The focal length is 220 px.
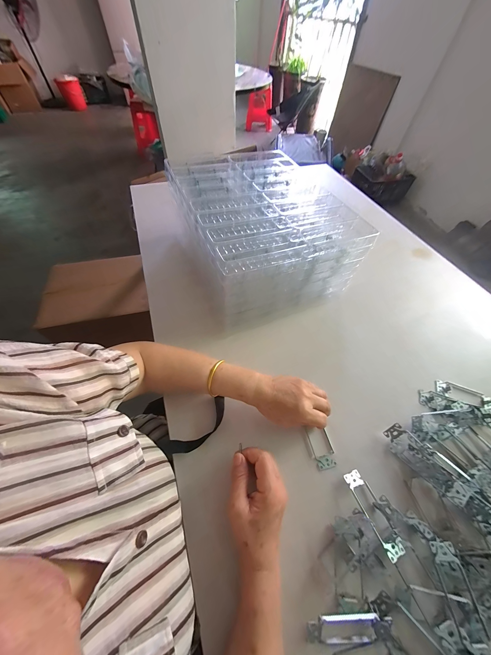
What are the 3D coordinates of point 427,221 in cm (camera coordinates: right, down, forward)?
(163.3, -94.6, 199.8)

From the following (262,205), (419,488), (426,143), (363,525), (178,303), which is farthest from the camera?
(426,143)

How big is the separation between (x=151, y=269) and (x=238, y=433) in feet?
1.759

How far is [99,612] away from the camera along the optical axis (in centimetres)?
17.1

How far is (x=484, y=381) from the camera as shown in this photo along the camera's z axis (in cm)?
47.4

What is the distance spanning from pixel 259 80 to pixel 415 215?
6.105 ft

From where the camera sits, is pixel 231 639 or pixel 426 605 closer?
pixel 231 639

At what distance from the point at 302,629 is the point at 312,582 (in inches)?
1.75

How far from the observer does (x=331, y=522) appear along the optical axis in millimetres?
337

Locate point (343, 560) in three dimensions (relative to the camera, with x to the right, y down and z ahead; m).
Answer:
(0.136, 0.323, 0.309)

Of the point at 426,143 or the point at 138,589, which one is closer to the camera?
the point at 138,589

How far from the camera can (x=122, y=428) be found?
0.261 meters

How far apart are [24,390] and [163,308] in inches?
16.57

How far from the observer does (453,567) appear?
1.035ft

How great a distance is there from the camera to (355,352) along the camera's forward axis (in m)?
0.517

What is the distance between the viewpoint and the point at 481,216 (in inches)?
66.65

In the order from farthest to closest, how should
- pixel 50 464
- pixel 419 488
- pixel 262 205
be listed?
pixel 262 205, pixel 419 488, pixel 50 464

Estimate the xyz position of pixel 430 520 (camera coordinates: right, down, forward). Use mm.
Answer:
(283, 295, 341)

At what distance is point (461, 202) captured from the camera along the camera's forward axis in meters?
1.774

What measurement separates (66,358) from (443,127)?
9.296 feet

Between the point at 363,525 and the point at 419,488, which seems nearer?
the point at 363,525

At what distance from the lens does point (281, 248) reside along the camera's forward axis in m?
0.436
